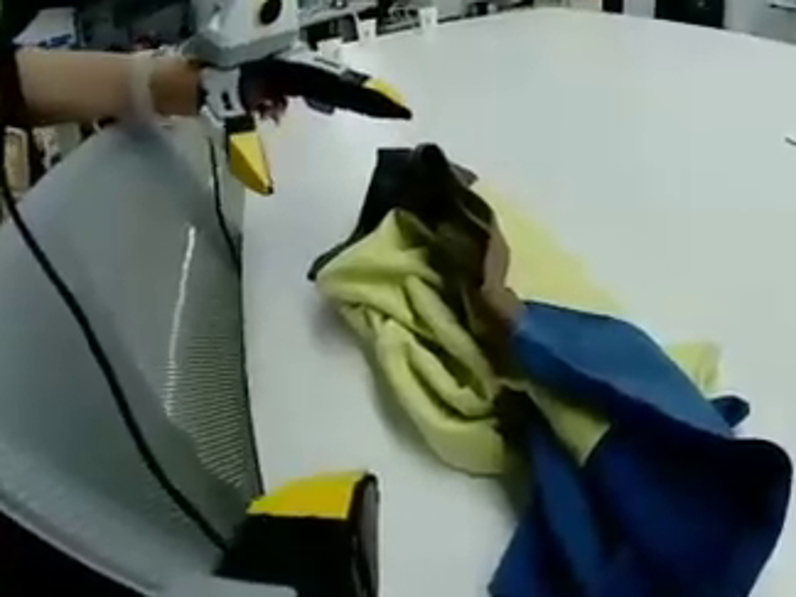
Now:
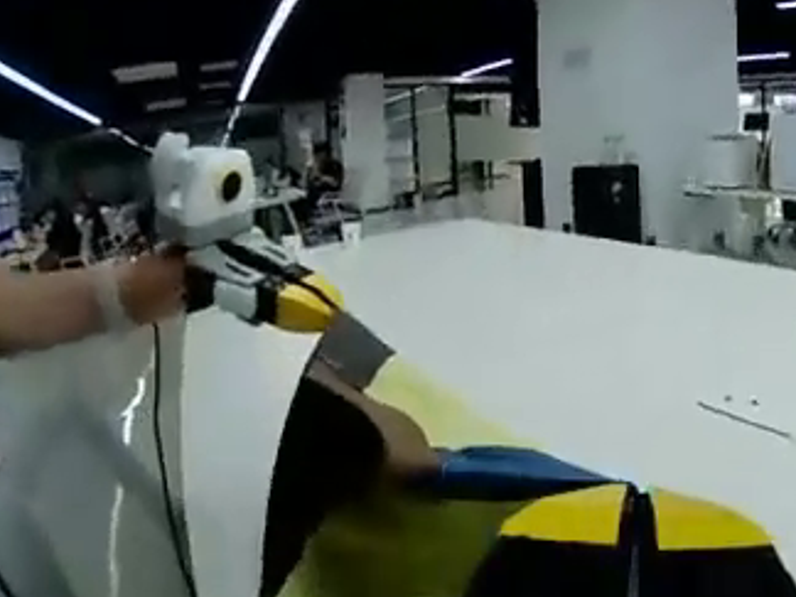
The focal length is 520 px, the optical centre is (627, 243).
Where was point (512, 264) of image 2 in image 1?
[594, 40]
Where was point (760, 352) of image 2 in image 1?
out of view
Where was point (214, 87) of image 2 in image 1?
out of view
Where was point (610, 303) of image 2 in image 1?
[696, 66]
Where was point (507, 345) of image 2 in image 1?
[592, 87]
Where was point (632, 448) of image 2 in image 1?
[719, 163]
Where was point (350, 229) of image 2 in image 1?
[427, 14]
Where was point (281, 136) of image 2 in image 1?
out of view
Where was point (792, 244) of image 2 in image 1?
out of view
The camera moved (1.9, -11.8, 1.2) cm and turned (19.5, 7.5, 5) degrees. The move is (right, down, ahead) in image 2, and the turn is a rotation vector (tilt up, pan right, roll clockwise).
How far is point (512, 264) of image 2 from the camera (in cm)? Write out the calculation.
In image 1: (594, 40)
Lens distortion: too large to triangulate
Estimated depth ~ 129.4 cm
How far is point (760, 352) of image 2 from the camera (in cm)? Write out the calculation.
In image 1: out of view, so can't triangulate
Estimated depth ~ 72.3 cm
